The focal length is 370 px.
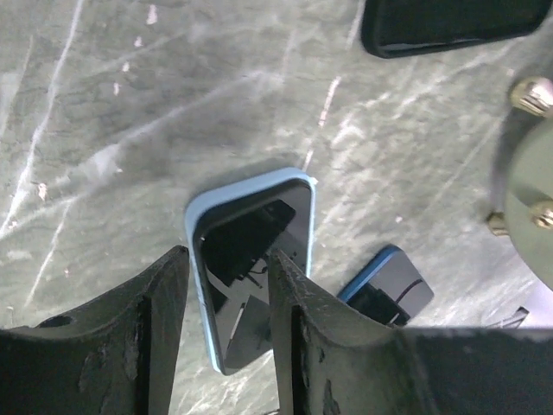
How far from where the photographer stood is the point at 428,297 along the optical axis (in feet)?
1.335

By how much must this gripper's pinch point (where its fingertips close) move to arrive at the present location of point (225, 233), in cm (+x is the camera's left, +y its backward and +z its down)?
(0.7, -4.3, -0.5)

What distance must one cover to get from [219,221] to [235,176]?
0.027m

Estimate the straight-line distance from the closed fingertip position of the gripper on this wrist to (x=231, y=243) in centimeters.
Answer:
4.9

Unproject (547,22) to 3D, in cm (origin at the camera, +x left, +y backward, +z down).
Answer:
(-18.8, -27.8, -12.9)

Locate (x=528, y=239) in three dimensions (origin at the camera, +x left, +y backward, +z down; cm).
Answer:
(-22.0, -34.6, 2.8)

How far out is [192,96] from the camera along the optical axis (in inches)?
6.31

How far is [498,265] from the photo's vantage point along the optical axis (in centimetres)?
50.2

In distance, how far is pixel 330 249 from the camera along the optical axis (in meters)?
0.278

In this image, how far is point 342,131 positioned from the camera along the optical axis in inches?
8.76

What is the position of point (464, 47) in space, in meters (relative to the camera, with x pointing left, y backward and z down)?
(-0.107, -0.224, -0.092)

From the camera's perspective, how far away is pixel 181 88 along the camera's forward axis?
15.6cm

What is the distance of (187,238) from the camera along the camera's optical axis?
18.8 cm

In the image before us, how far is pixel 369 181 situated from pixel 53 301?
8.02 inches

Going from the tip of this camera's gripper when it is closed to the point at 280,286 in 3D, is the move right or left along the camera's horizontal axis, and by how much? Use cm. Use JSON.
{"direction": "right", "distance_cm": 2.1}

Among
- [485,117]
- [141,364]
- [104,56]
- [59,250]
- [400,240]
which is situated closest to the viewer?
[141,364]

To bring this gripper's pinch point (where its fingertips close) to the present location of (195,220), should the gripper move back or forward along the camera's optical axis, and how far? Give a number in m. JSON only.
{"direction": "forward", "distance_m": 0.033}

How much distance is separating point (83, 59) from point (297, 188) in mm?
120

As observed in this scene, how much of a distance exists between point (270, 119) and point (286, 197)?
4.2 centimetres

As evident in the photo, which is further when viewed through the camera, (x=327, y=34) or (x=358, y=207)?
(x=358, y=207)

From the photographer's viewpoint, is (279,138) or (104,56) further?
(279,138)

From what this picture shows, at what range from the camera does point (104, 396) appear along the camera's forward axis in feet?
0.199

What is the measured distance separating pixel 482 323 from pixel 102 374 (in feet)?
2.202

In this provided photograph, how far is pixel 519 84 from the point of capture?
0.290m

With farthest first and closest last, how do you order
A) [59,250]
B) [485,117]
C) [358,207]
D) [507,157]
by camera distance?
[507,157], [485,117], [358,207], [59,250]

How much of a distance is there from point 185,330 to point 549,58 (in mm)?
338

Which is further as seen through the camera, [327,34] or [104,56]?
[327,34]
